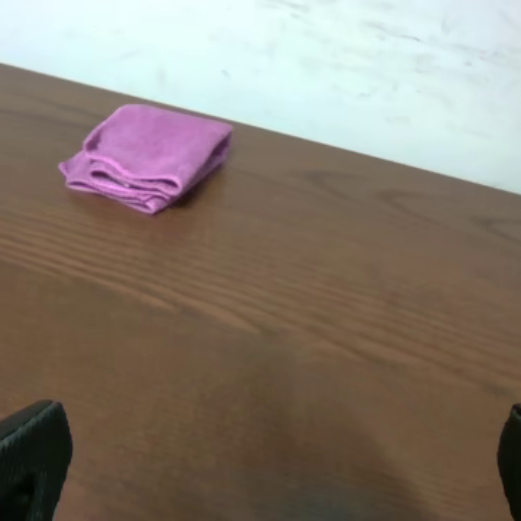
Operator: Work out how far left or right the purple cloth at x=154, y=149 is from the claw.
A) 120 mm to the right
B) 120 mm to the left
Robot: B)
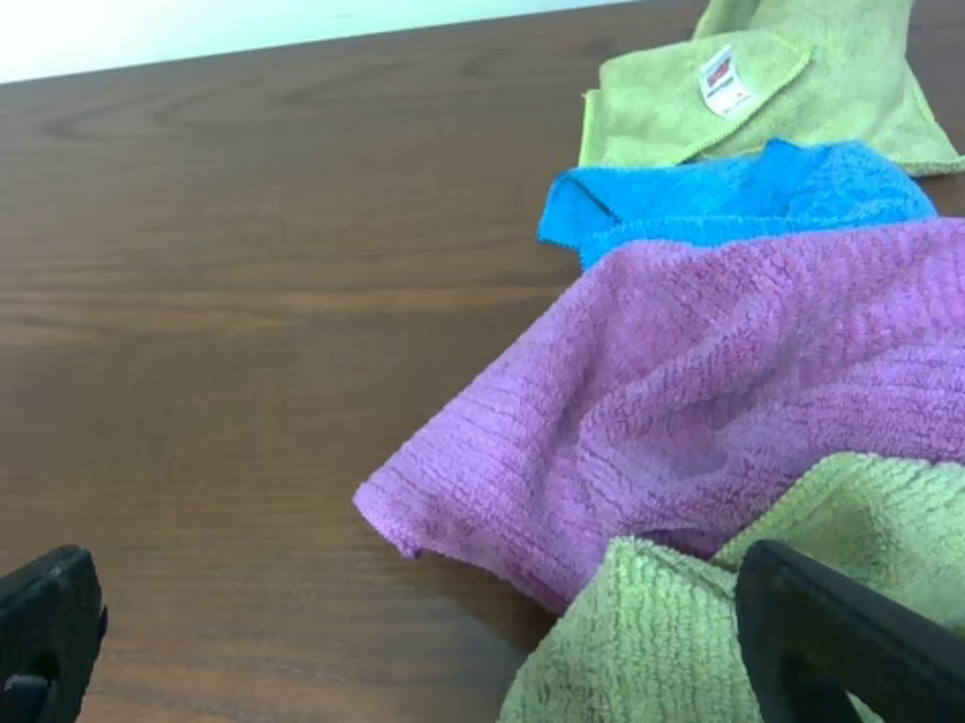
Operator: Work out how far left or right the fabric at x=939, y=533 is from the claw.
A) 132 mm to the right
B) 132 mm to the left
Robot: A)
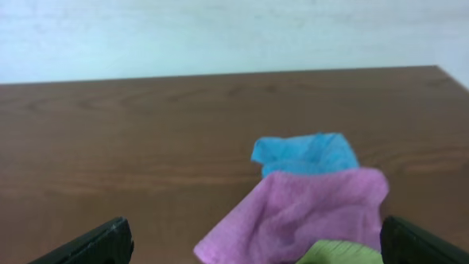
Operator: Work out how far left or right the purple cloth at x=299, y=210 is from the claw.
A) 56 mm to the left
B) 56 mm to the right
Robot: B)
